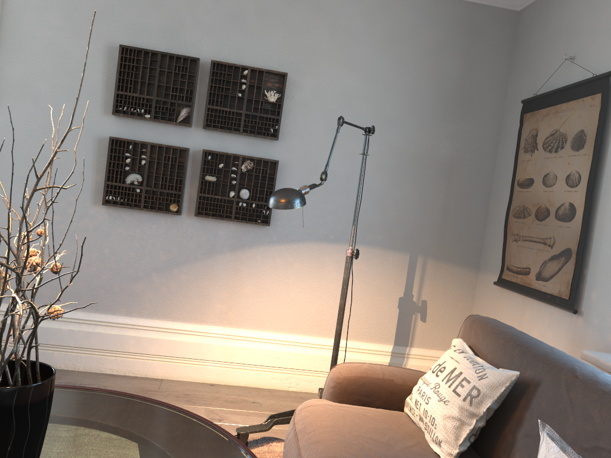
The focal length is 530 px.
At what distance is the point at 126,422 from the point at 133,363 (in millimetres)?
1788

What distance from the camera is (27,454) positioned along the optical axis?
1.13m

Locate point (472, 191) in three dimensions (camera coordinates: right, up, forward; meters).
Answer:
(1.11, 0.23, 3.51)

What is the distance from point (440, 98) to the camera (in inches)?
136

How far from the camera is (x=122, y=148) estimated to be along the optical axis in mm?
3153

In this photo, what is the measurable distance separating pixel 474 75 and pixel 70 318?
2991mm

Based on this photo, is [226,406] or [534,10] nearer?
[226,406]

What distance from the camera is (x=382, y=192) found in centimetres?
344

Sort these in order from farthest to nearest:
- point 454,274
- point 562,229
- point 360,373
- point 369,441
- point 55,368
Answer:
point 454,274
point 55,368
point 562,229
point 360,373
point 369,441

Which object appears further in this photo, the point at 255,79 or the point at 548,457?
the point at 255,79

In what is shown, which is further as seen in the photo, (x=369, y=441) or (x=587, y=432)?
(x=369, y=441)

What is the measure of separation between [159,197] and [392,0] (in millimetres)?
1924

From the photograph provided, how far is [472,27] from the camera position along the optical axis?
3444 mm

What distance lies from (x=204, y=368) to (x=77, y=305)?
87 centimetres

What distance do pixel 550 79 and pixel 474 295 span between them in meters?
1.44

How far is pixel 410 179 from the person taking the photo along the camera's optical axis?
3.46 m

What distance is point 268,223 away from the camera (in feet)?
10.8

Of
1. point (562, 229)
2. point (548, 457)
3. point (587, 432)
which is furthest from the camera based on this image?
point (562, 229)

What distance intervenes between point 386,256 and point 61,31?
2.43 m

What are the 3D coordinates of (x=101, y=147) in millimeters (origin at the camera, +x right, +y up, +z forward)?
(-1236, 477, 3210)

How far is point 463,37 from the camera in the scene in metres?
3.44

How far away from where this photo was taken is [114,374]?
10.7 ft

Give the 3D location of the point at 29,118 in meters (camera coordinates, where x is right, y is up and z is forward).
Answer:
(-1.64, 0.64, 3.15)
